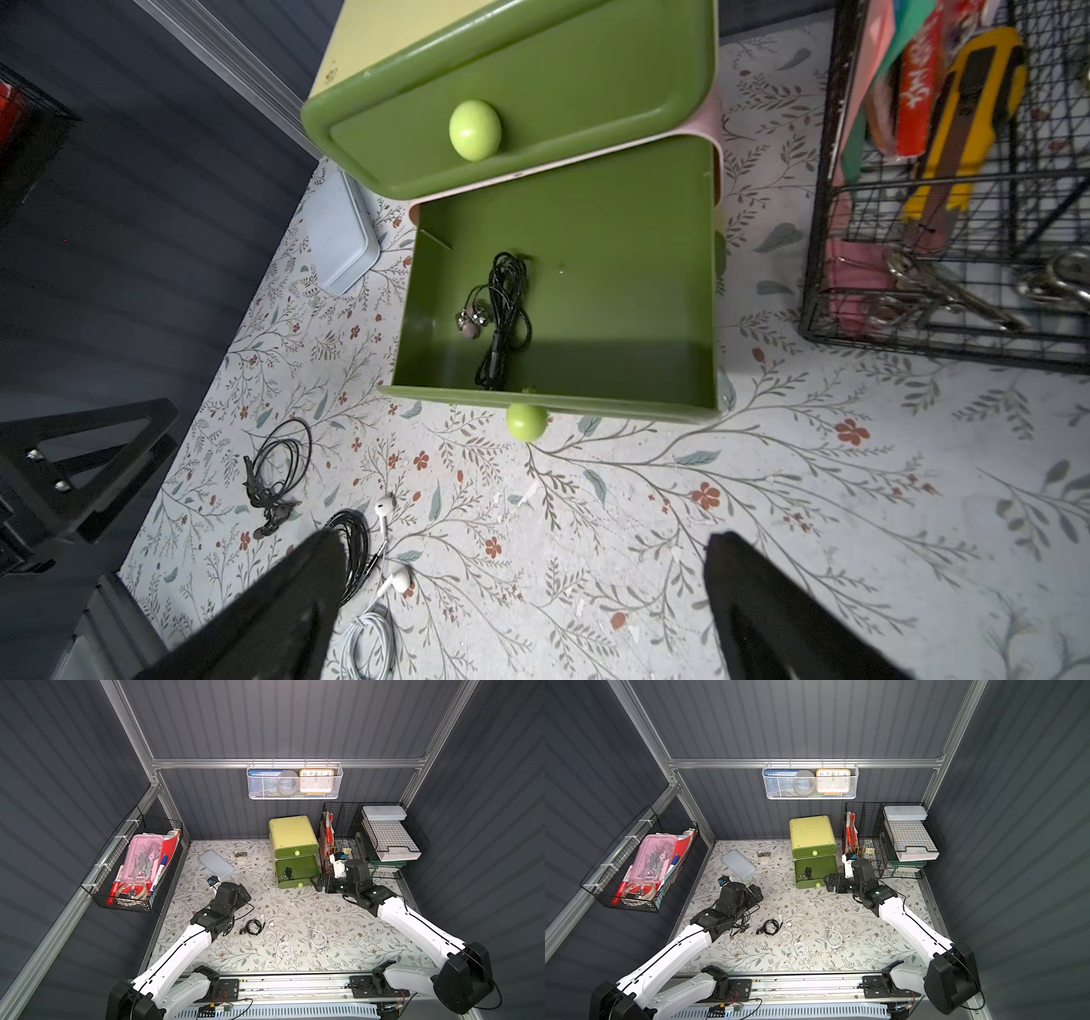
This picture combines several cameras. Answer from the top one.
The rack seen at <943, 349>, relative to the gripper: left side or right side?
That's right.
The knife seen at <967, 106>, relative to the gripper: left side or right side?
That's right.
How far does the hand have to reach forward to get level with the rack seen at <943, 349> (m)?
0.131 m forward.
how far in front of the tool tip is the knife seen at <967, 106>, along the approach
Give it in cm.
Estimated 21.4 cm.
